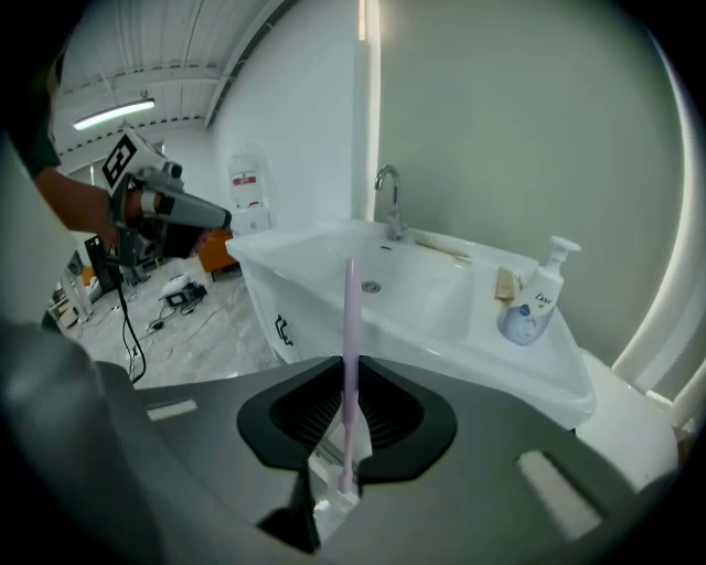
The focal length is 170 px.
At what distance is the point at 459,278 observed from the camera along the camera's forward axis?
45.0 centimetres

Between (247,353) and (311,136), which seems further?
(247,353)

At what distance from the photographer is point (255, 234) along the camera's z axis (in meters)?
0.654

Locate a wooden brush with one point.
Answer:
(505, 284)

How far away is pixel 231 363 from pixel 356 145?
143.1cm

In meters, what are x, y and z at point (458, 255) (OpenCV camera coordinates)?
(0.324, -0.070, 0.476)

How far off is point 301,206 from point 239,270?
1666mm

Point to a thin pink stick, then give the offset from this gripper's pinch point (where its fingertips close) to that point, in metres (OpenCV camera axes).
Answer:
[351, 320], offset (0.004, -0.023, 0.006)

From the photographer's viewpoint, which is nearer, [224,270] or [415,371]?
[415,371]

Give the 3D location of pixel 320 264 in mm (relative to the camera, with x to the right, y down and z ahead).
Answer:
(-138, -53, 648)

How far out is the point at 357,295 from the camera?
11.1cm

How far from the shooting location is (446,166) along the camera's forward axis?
1.803 feet

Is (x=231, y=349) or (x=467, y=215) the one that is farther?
(x=231, y=349)

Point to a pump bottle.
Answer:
[530,300]

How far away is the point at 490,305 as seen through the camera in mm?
287

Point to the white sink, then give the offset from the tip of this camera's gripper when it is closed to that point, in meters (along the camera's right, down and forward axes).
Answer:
[430,298], offset (0.244, 0.013, 0.391)

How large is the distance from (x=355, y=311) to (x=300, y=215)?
107.3 cm

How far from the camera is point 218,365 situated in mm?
831

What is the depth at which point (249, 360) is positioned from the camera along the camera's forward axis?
913 millimetres

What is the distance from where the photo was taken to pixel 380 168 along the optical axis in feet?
2.414

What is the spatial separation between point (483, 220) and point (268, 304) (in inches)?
34.50
